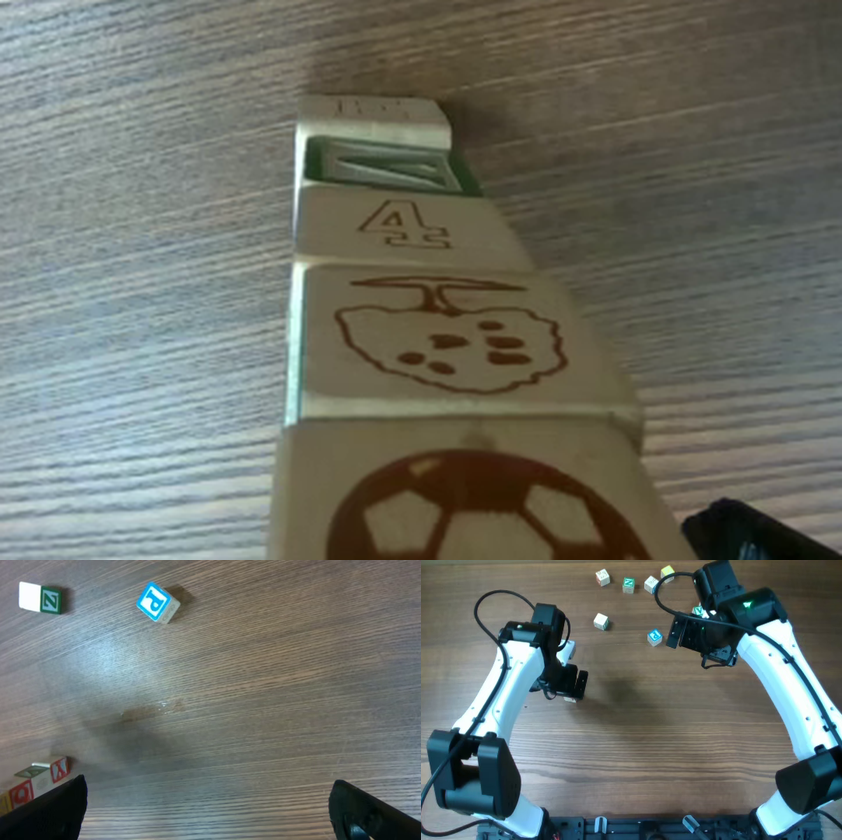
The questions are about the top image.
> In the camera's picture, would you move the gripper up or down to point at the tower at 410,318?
Up
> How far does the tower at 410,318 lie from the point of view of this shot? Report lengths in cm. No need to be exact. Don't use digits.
Eight centimetres
